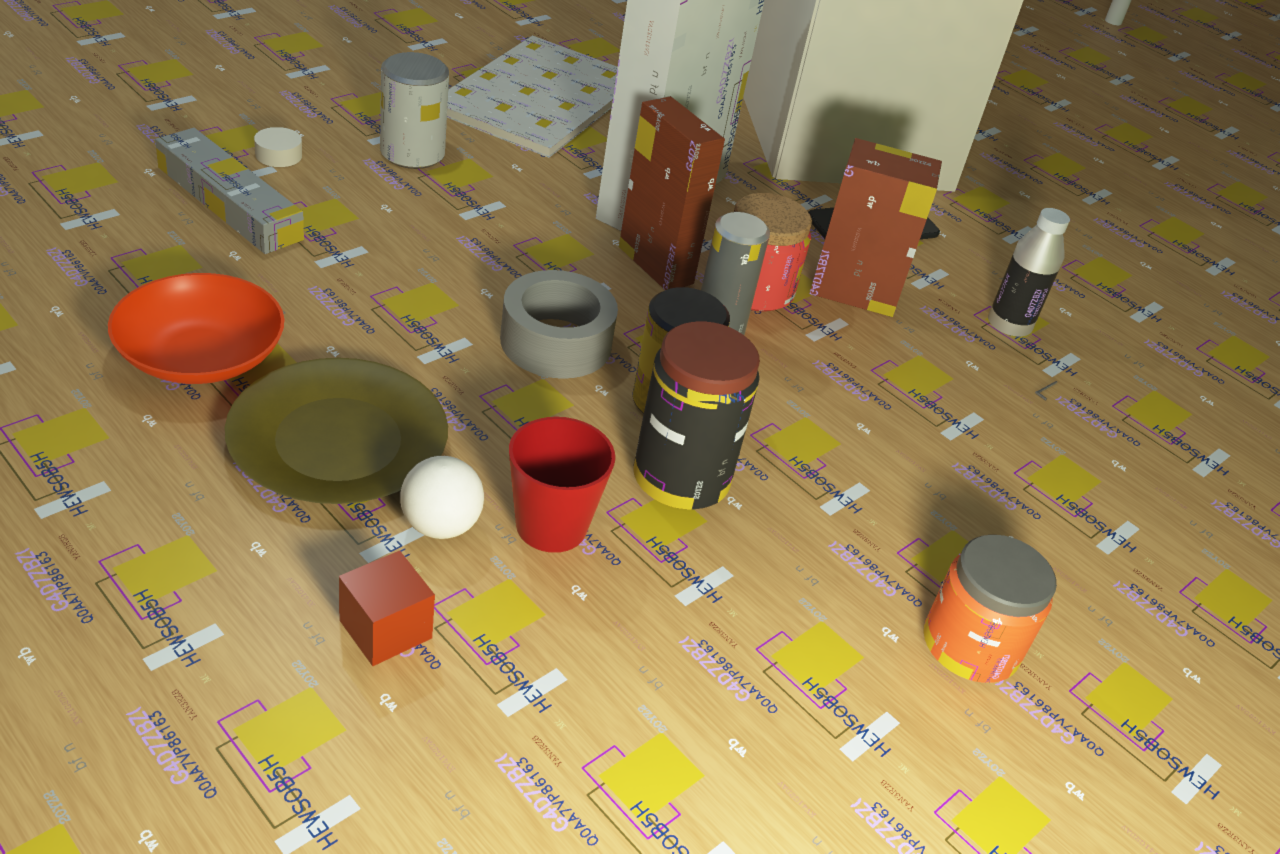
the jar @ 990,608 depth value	952 mm
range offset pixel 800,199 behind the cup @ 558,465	466 mm
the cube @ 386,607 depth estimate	911 mm
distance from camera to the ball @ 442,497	991 mm
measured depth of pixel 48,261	1228 mm
